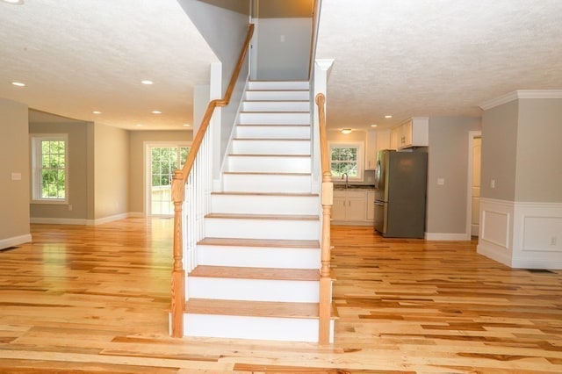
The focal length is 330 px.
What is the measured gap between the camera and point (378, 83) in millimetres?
4176

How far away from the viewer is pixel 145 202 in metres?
9.15

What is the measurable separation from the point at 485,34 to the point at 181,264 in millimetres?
2994

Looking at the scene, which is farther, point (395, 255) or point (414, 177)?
point (414, 177)

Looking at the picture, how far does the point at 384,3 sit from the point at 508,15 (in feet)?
2.99

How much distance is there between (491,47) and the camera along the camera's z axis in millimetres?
2932

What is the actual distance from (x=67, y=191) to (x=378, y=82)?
7.46 metres

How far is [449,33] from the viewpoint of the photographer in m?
2.68

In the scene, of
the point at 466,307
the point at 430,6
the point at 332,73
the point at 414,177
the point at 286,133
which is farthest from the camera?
the point at 414,177

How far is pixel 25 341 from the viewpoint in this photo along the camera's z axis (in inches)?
94.3

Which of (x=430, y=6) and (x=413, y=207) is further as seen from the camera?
(x=413, y=207)

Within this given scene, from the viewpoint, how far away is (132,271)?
13.4 ft

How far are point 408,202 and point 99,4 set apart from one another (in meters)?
5.98

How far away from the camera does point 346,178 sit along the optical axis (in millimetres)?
8438

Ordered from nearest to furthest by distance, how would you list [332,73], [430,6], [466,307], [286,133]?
[430,6] → [466,307] → [332,73] → [286,133]

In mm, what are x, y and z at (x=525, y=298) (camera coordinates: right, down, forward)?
(2474, 1133, 3359)

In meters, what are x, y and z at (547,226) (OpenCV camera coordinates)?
(3.62, 0.54, 4.51)

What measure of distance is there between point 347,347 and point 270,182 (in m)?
1.93

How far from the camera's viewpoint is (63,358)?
219cm

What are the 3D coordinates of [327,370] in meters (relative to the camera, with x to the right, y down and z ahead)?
(0.29, 1.15, 2.09)

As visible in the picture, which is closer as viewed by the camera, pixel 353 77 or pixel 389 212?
pixel 353 77

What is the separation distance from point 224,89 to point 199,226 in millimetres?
1670

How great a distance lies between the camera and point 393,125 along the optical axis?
749cm
